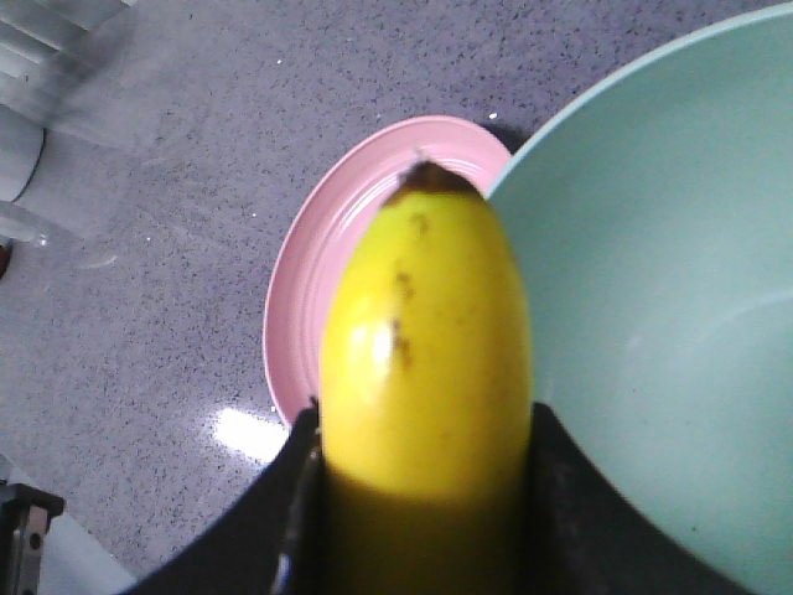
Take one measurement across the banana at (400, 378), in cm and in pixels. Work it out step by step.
Physical span ≈ 3.2 cm
Edge pixels: (321, 378), (530, 378)
Span in the image = 530 - 321 = 209 px
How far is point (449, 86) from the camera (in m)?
0.387
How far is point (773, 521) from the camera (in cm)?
19.8
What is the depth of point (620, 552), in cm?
6.8
